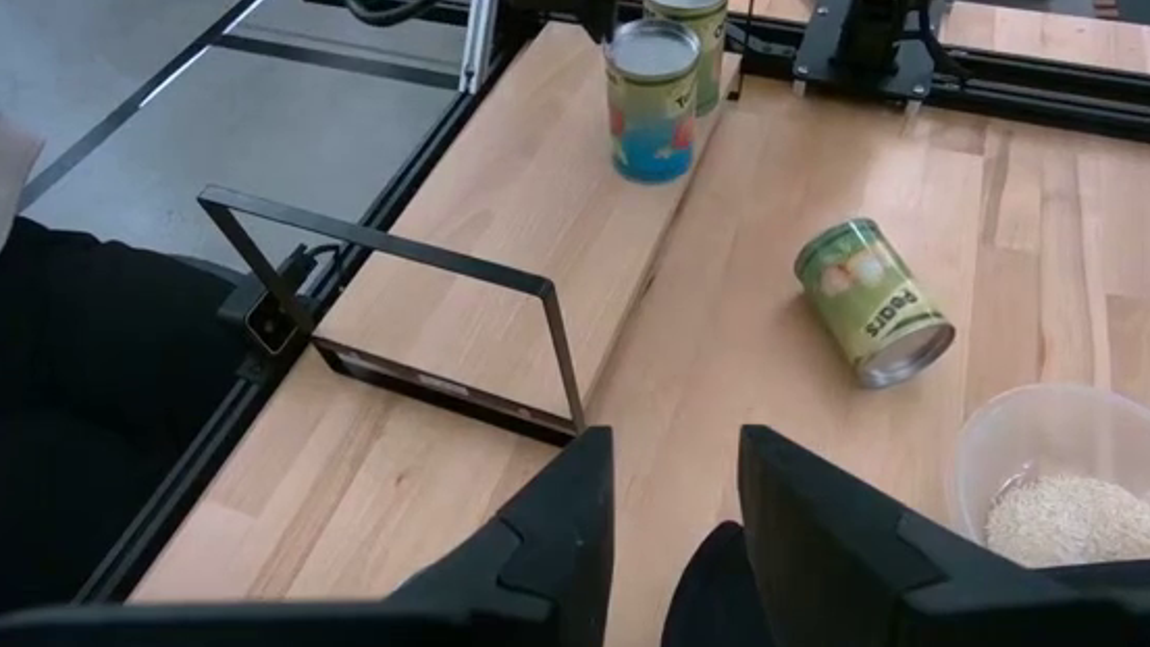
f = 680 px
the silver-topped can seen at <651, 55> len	11 cm
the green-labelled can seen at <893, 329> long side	12 cm
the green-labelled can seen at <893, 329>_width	6 cm
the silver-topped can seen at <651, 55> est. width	6 cm
